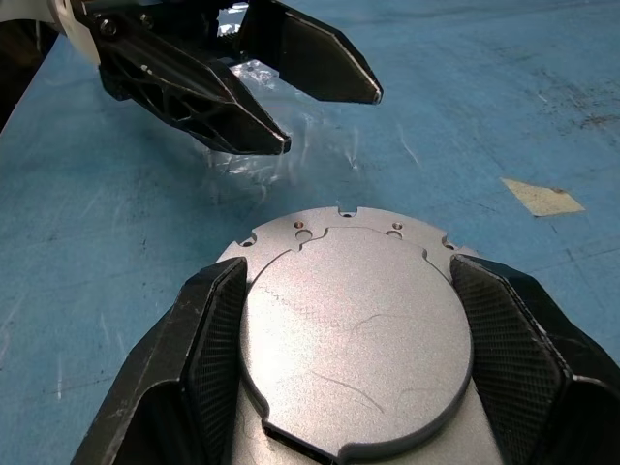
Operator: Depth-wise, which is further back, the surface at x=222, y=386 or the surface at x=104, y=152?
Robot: The surface at x=104, y=152 is further away.
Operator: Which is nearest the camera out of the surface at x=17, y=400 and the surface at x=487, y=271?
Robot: The surface at x=487, y=271 is closer.
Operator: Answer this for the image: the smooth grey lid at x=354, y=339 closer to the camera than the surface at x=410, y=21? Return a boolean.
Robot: True
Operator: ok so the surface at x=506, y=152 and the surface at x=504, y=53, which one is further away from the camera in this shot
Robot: Farther: the surface at x=504, y=53
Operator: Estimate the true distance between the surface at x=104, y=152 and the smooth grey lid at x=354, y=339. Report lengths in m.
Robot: My estimate is 0.225 m.
